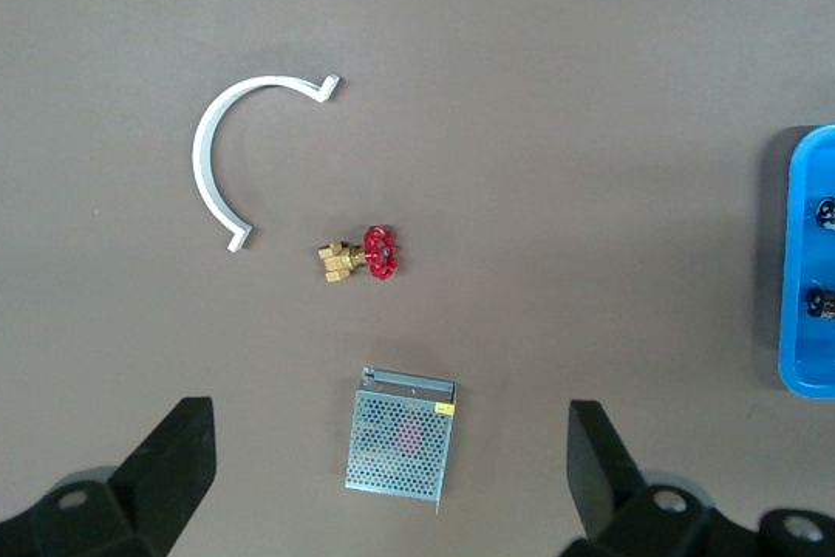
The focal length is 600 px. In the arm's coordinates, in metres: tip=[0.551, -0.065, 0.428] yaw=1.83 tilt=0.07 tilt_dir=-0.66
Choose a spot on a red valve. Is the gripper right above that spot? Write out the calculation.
Red valve: at (381, 246)
Going straight down, the gripper lands at: (442, 212)
Gap right in the picture ≈ -0.057 m
Gap up in the picture ≈ -0.027 m
Picture right, in the arm's axes = (cos(yaw), sin(yaw)) = (cos(1.83), sin(1.83)) = (-0.256, 0.967)
Picture up, in the arm's axes = (-sin(yaw), cos(yaw)) = (-0.967, -0.256)
Move = gap right × picture right + gap up × picture up = -0.057 × (-0.256, 0.967) + (-0.027) × (-0.967, -0.256) = (0.041, -0.048) m
New position = tip + move = (0.551, -0.065) + (0.041, -0.048) = (0.592, -0.113) m
Distance to move = √(0.041² + (-0.048)²) = 0.063 m
Lined up (within 0.02 m)? 0.063 ≥ 0.02, so no
